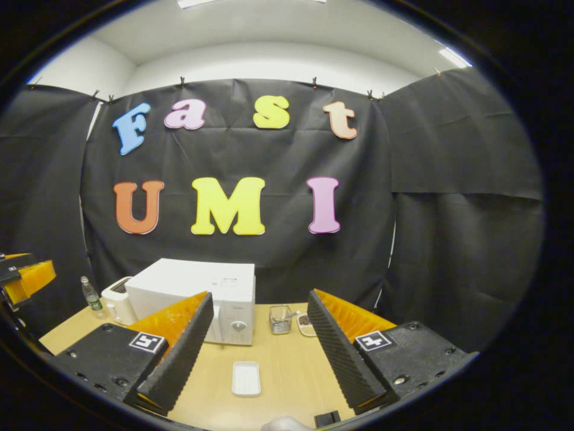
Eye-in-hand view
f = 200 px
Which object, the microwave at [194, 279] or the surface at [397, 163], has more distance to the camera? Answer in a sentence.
In this photo, of the microwave at [194, 279] and the surface at [397, 163], the more distant one is the surface at [397, 163].
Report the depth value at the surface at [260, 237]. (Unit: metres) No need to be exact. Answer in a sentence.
The surface at [260, 237] appears at a camera distance of 0.88 metres.
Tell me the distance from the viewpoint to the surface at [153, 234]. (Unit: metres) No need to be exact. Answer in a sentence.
From the lens, the surface at [153, 234] is about 0.77 metres away.
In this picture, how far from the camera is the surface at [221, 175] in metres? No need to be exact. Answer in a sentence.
In this image, the depth of the surface at [221, 175] is roughly 0.84 metres.
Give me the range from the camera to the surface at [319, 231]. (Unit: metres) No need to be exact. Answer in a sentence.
From the viewpoint of this photo, the surface at [319, 231] is 0.92 metres away.
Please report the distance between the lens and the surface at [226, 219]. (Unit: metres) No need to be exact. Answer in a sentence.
From the viewpoint of this photo, the surface at [226, 219] is 0.86 metres away.
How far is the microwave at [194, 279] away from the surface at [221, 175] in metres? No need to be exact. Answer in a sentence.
Taking depth into account, the microwave at [194, 279] and the surface at [221, 175] are 0.55 metres apart.
